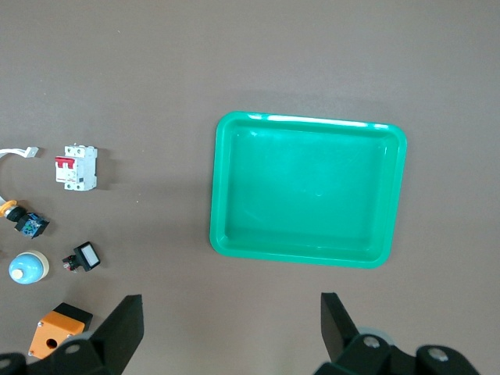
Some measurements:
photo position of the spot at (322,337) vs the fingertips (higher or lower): lower
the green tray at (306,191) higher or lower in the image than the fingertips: higher
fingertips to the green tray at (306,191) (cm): 42
